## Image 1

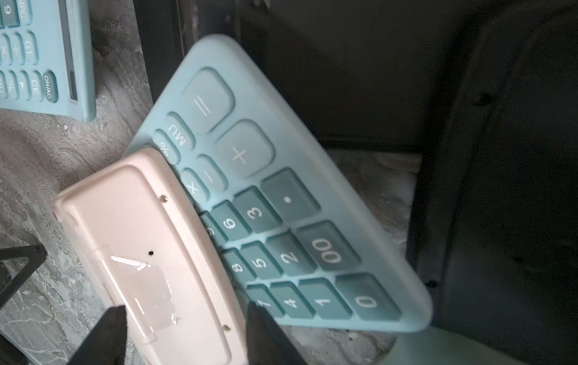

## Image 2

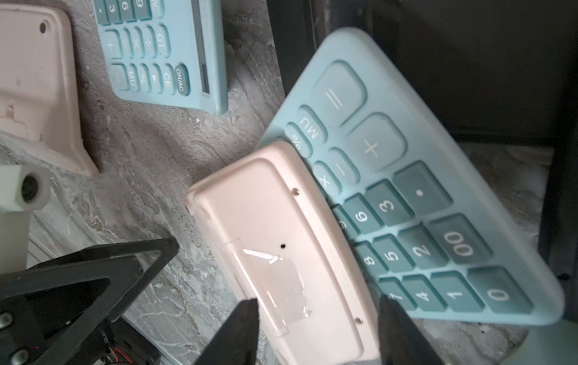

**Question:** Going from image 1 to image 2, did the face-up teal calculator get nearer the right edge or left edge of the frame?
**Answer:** right edge

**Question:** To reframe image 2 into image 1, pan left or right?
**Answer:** right

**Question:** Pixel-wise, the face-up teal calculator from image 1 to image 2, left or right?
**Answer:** right

